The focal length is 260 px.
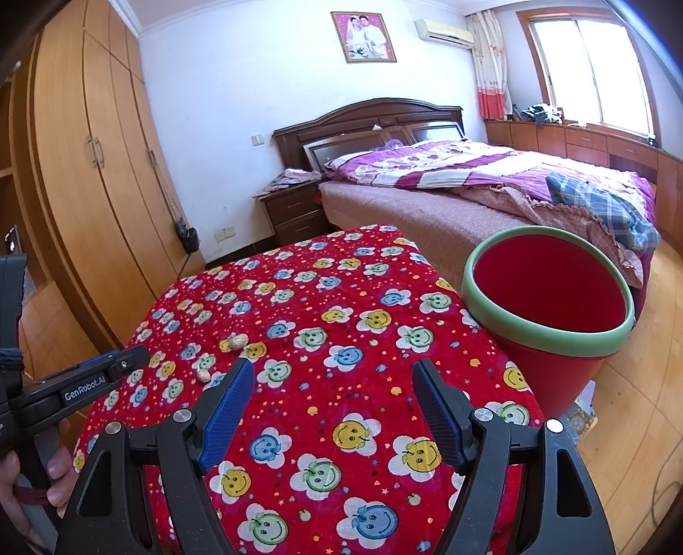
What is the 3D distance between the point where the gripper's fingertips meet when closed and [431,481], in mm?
109

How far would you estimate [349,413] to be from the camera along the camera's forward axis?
201 mm

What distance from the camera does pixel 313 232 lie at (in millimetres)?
1958

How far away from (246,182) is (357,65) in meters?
1.53

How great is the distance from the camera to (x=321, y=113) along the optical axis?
189.7 centimetres

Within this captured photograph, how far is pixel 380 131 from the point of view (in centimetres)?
204.0

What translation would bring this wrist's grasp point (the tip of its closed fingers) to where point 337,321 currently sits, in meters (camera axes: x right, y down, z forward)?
(0.001, -0.003, 0.177)

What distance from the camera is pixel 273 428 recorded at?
204 millimetres

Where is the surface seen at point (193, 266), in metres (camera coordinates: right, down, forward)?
(-1.005, -0.179, 1.670)

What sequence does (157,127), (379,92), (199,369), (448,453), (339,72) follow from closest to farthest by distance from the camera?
(448,453) → (199,369) → (157,127) → (339,72) → (379,92)

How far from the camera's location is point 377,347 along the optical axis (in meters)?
0.26

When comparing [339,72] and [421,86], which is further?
[421,86]

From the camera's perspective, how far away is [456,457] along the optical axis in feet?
0.20

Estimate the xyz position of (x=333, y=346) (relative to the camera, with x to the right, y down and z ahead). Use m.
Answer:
(-0.002, 0.058, 0.276)

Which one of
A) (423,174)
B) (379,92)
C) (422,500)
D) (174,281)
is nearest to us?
(422,500)

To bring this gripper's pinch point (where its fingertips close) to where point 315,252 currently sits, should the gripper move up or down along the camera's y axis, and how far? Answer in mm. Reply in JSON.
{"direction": "up", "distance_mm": 113}

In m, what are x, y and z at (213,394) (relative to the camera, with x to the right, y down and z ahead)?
(-0.045, 0.038, 0.084)

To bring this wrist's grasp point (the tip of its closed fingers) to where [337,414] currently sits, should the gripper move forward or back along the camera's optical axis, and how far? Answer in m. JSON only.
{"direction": "forward", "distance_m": 0.074}

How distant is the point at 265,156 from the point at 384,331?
209.2 cm

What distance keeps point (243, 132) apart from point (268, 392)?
84.83 inches

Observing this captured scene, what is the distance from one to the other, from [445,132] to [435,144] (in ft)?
1.83

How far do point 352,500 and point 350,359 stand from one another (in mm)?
137

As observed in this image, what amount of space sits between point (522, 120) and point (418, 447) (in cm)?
359.5

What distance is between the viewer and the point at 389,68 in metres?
1.86

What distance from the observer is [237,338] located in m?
0.31

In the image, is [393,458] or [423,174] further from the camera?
[423,174]

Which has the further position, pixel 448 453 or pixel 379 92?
pixel 379 92
